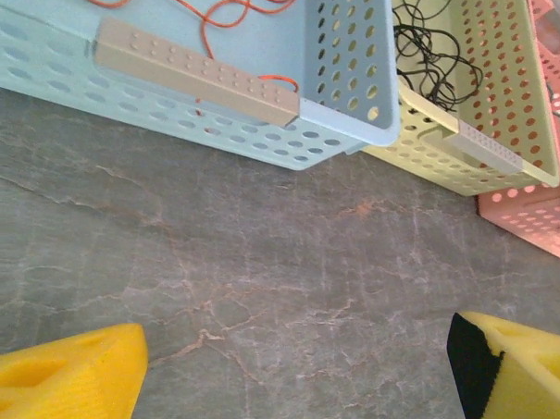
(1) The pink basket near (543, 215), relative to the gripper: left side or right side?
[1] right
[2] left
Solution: [1]
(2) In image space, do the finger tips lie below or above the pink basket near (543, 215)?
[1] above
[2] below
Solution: [2]
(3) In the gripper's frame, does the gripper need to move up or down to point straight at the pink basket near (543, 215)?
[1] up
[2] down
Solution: [2]
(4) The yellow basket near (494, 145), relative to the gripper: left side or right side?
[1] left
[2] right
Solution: [2]
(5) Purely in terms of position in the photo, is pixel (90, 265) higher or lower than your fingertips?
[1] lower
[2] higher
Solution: [2]
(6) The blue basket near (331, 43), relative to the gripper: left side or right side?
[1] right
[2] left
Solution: [1]
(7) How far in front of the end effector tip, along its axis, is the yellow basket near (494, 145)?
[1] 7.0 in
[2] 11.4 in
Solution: [1]
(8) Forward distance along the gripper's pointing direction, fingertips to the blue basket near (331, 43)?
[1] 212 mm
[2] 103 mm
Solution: [1]
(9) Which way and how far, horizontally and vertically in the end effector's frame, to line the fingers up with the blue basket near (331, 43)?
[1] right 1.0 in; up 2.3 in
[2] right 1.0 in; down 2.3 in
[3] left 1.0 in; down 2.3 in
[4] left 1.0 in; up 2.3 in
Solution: [1]
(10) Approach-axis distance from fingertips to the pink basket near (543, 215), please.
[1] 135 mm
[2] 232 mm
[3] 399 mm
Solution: [2]
